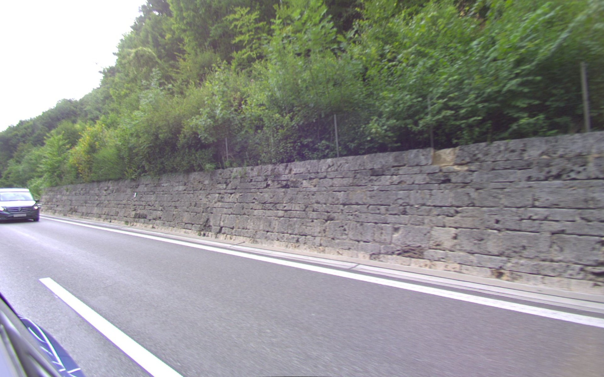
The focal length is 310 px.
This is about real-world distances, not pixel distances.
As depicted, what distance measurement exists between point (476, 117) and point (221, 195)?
7606 mm

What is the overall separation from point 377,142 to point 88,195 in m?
19.6

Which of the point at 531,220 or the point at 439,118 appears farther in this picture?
the point at 439,118

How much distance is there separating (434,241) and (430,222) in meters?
0.34

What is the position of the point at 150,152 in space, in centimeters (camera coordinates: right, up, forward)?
(-651, 149, 1392)

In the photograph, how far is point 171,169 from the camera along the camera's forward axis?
1321 centimetres

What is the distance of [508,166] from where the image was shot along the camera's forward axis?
528cm

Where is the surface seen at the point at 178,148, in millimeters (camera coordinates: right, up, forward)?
(-5135, 1654, 13538)

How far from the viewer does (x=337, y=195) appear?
7.40 m

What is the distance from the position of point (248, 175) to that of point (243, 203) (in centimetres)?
89

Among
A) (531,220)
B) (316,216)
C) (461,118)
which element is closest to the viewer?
(531,220)

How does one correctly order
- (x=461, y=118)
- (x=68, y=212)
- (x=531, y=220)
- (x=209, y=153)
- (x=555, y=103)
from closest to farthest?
(x=531, y=220), (x=555, y=103), (x=461, y=118), (x=209, y=153), (x=68, y=212)

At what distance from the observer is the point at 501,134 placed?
19.2 ft

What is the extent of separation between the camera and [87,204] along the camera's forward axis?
19.7 metres

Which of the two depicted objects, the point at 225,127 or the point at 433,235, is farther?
the point at 225,127

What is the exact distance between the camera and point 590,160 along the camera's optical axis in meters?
4.61

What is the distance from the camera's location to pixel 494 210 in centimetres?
522

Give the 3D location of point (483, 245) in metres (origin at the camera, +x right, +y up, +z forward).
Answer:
(3.10, -0.94, 5.22)

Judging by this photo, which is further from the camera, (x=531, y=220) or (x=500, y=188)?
(x=500, y=188)

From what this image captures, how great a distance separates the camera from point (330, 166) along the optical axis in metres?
7.82

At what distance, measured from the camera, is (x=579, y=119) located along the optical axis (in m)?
5.37

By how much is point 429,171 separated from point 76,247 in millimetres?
9678

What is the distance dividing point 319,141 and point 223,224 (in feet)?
13.0
